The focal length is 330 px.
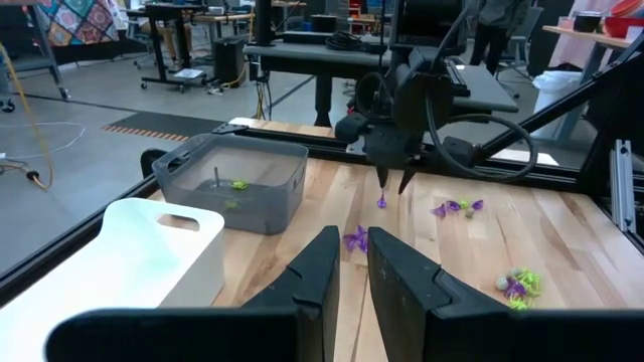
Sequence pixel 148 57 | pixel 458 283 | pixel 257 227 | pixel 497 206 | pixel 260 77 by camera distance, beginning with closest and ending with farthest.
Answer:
pixel 458 283, pixel 257 227, pixel 497 206, pixel 260 77, pixel 148 57

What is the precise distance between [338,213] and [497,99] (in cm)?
64.9

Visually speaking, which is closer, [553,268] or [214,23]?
[553,268]

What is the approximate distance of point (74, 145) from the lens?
2.61 meters

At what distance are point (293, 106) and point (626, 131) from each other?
129.44 inches

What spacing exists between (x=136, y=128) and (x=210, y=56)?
7.243ft

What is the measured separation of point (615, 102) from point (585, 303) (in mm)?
335

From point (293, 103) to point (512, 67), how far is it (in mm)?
3026

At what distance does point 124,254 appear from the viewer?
0.36 metres

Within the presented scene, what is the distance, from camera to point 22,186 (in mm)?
2064

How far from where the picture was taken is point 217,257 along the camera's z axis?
0.34 metres

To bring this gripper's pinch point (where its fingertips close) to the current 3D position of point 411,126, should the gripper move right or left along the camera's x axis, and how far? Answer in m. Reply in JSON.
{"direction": "right", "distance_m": 0.079}

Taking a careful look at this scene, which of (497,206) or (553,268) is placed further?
(497,206)

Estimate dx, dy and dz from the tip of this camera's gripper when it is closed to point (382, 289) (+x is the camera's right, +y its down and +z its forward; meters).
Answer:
(0.005, 0.009, -0.023)

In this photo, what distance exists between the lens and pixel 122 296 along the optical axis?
342 mm

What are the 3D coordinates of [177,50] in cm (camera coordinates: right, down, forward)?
(-191.6, -173.4, 420.8)

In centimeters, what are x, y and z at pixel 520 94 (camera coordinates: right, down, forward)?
(239.8, -110.3, 395.8)

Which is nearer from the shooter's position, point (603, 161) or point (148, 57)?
point (603, 161)

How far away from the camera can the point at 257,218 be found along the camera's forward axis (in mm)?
436

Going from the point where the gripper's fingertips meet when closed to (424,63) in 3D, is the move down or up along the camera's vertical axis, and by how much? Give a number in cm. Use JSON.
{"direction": "up", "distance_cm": 13.4}

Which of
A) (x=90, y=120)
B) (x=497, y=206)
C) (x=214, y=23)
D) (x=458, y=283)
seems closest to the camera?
(x=458, y=283)

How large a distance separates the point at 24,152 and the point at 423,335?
3358 mm

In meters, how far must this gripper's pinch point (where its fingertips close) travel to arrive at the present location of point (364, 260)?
0.31

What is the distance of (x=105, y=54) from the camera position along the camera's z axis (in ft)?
16.70

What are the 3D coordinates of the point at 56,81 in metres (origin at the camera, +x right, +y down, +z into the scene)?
(-2.992, -1.140, 3.598)

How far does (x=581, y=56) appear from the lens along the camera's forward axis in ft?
10.95

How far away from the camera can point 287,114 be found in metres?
3.37
